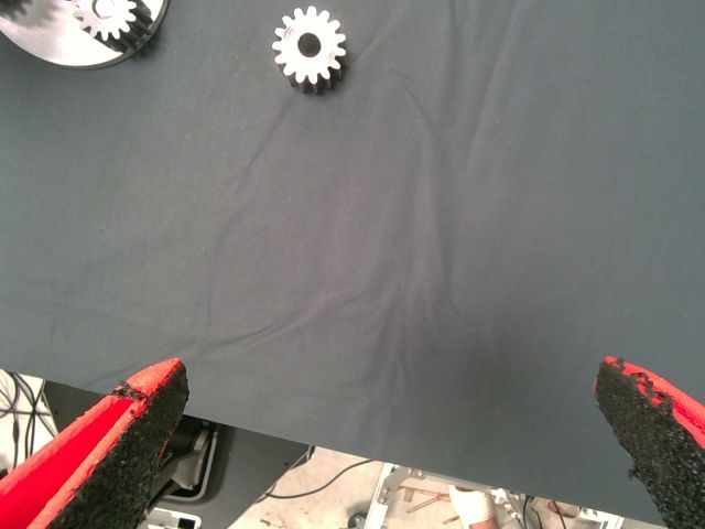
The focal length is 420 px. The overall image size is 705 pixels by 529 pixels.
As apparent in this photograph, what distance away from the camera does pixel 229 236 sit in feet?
1.123

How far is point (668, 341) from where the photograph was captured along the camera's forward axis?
0.366 meters

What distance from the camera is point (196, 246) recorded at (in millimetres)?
342

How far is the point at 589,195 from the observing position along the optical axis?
34.6 centimetres

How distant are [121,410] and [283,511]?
143.8 centimetres

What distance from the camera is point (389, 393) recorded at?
1.207ft

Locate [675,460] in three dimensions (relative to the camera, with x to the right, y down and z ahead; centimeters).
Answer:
(5.6, 3.6, 7.5)

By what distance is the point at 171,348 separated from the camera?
0.354 metres

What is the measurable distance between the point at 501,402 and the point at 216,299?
0.262 metres

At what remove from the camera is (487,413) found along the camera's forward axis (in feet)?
1.225

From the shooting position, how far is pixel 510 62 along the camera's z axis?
329mm

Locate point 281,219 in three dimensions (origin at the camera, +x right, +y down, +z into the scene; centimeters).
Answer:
(-6.3, -3.1, 34.2)

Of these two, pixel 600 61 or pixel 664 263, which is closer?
pixel 600 61

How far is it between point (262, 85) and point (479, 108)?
6.73 inches

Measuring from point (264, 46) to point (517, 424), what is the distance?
1.248 ft

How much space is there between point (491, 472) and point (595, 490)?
0.326ft

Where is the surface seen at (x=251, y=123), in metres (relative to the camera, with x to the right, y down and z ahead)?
(-0.084, -0.105, 0.330)

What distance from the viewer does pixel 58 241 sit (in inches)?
13.29

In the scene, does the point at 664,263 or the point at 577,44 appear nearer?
the point at 577,44

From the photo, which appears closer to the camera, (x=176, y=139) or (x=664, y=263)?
(x=176, y=139)

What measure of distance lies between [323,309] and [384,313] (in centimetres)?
5.2
